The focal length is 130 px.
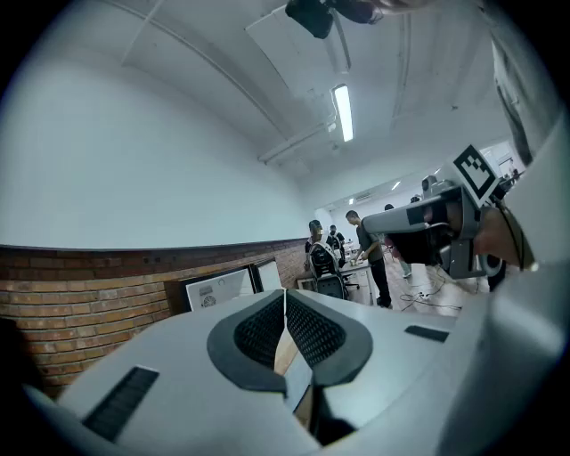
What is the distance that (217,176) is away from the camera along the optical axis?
114.0 cm

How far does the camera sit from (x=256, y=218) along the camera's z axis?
1.531 meters

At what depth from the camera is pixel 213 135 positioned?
3.901 ft

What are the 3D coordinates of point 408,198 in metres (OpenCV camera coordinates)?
(4.232, -1.019, 3.632)

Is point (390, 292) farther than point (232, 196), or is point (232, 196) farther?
point (390, 292)

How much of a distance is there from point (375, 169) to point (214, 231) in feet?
11.757

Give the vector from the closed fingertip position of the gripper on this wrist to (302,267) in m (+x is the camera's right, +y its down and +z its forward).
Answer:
(0.322, 0.737, 2.467)

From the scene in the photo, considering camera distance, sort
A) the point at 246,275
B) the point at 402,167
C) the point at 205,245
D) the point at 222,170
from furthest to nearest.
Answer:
the point at 402,167, the point at 222,170, the point at 205,245, the point at 246,275

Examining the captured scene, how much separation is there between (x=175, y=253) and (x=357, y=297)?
2.866 meters

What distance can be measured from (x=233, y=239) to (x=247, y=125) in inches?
66.06

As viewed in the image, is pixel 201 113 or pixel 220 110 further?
pixel 220 110

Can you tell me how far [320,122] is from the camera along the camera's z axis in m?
1.541

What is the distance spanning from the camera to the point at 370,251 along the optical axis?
1.728 m

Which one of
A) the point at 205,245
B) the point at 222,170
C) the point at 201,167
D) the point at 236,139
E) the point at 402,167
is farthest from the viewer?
the point at 402,167

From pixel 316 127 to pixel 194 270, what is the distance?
7.243 feet

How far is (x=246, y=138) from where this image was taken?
5.906ft

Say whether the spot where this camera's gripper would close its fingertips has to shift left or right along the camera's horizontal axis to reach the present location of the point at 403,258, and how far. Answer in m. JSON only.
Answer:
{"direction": "right", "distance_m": 0.161}

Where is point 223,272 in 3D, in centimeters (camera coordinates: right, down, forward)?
(-31.8, 22.7, 63.1)

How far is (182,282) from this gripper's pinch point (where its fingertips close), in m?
0.564

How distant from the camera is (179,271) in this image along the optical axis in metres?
0.752

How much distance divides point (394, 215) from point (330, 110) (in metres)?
2.698

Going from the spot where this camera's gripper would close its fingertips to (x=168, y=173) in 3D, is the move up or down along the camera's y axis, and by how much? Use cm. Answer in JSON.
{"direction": "up", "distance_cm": 43.1}

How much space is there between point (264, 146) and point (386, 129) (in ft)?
9.474

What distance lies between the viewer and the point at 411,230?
11.8cm

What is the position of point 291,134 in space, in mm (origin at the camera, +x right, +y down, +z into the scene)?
(110, -1684, 2154)

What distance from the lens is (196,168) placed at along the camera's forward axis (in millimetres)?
939
